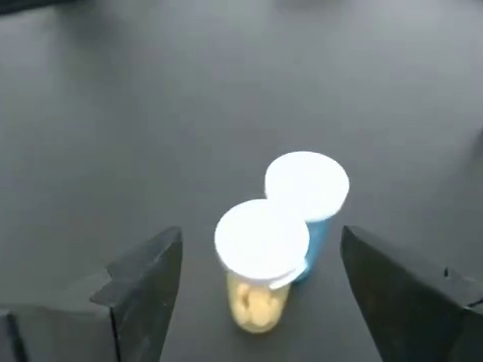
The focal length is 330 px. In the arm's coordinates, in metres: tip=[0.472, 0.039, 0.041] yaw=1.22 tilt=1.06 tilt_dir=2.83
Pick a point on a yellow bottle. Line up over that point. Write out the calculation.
Yellow bottle: at (259, 263)
Spot straight below the gripper: (260, 238)
Gap right in the picture ~ -0.001 m
Gap up in the picture ~ -0.014 m
Picture right, in the arm's axes = (cos(yaw), sin(yaw)) = (cos(1.22), sin(1.22)) = (0.344, 0.939)
Picture up, in the arm's axes = (-sin(yaw), cos(yaw)) = (-0.939, 0.344)
Move = gap right * picture right + gap up * picture up = -0.001 * (0.344, 0.939) + (-0.014) * (-0.939, 0.344) = (0.013, -0.006) m
New position = tip + move = (0.472, 0.039) + (0.013, -0.006) = (0.485, 0.033) m
Length of the move = sqrt(0.013**2 + (-0.006)**2) = 0.014 m
Lined up already (within 0.02 m)? 0.014 < 0.02, so yes
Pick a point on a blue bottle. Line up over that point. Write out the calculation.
Blue bottle: at (309, 202)
Spot straight below the gripper: (260, 238)
Gap right in the picture ~ 0.017 m
Gap up in the picture ~ 0.007 m
Picture right, in the arm's axes = (cos(yaw), sin(yaw)) = (cos(1.22), sin(1.22)) = (0.344, 0.939)
Picture up, in the arm's axes = (-sin(yaw), cos(yaw)) = (-0.939, 0.344)
Move = gap right * picture right + gap up * picture up = 0.017 * (0.344, 0.939) + 0.007 * (-0.939, 0.344) = (-0.001, 0.018) m
New position = tip + move = (0.472, 0.039) + (-0.001, 0.018) = (0.471, 0.057) m
Length of the move = sqrt((-0.001)**2 + 0.018**2) = 0.018 m
Lined up already (within 0.02 m)? 0.018 < 0.02, so yes
